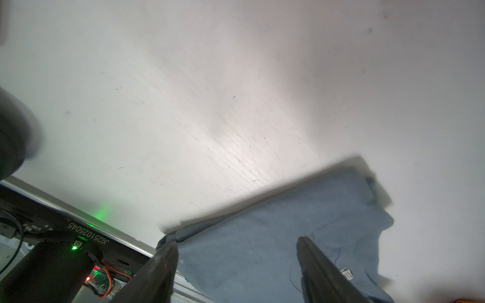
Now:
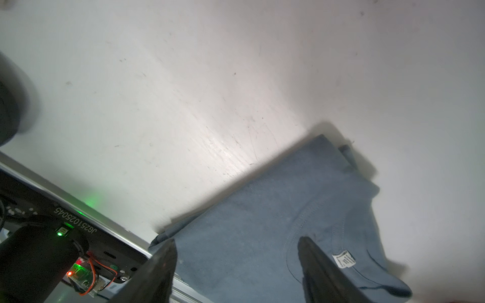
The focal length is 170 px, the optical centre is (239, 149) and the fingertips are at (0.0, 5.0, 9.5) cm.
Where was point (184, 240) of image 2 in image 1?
[193, 245]
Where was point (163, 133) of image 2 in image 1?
[165, 155]
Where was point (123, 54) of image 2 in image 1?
[119, 83]
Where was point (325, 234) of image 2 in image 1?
[333, 253]
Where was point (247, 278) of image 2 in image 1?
[249, 282]
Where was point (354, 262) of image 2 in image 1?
[351, 277]
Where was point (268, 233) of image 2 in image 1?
[278, 246]
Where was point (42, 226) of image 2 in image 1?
[58, 242]
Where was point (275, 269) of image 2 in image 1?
[277, 275]
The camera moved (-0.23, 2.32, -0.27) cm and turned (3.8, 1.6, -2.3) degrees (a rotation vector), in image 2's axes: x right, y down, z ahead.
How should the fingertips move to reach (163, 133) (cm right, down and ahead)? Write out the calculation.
Same point in image 1: (165, 155)
Lens distortion: small
With the camera's turn undone = (165, 155) rotated by (-3.8, -1.6, 2.3) degrees = (159, 163)
Shift in y = 163 - 133 = 30 px
Pixels from centre = 163 - 149 = 14 px
Depth = (focal length * move down - pixels from centre * move ahead) / shift = (170 * 2.32 - 14 * (-0.27)) / 30 = (394.4 - (-3.78)) / 30 = 398.18 / 30 = 13.3 cm
Right of the camera ~ -6.0 cm
Down from the camera ~ -1.1 cm
Offset = (right, down, depth) - fingertips = (-6.0, -1.1, 13.3) - (0.0, 5.0, 9.5) = (-6.0, -6.1, 3.8) cm
Would the fingertips close on that exact spot? no
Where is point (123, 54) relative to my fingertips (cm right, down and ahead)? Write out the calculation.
Same point in image 1: (119, 83)
Lens distortion: small
With the camera's turn undone = (119, 83) rotated by (-3.8, -1.6, 2.3) degrees = (117, 90)
Shift in y = 90 - 54 = 36 px
Pixels from centre = 90 - 149 = -59 px
Depth = (focal length * move down - pixels from centre * move ahead) / shift = (170 * 2.32 - (-59) * (-0.27)) / 36 = (394.4 - 15.93) / 36 = 378.47 / 36 = 10.5 cm
Right of the camera ~ -7.2 cm
Down from the camera ~ -5.5 cm
Offset = (right, down, depth) - fingertips = (-7.2, -5.5, 10.5) - (0.0, 5.0, 9.5) = (-7.2, -10.5, 1.0) cm
Would the fingertips close on that exact spot? no
